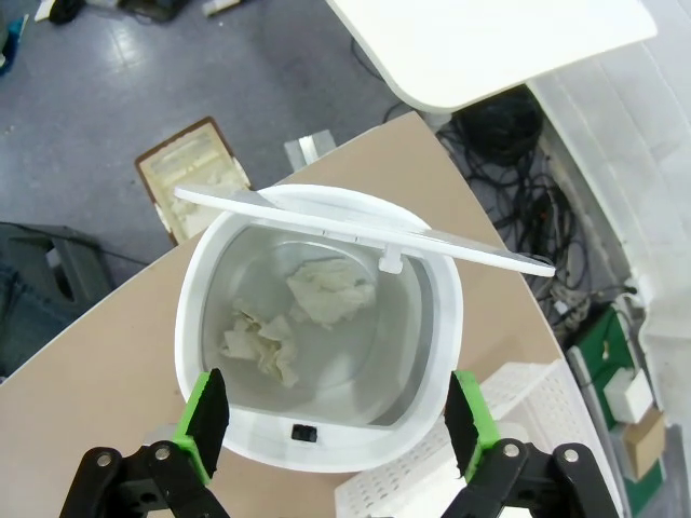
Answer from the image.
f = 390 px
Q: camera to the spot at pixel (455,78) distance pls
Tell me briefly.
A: Around 35.3 centimeters.
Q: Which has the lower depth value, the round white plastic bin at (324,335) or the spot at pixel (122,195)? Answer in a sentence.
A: The nearer one is the round white plastic bin at (324,335).
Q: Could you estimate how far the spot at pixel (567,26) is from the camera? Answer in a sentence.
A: The camera is 39.7 centimeters from the spot at pixel (567,26).
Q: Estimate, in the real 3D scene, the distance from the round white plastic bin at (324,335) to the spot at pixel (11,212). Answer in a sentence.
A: It's about 143.1 centimeters.
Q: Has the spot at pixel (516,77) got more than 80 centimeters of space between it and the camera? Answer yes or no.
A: No.
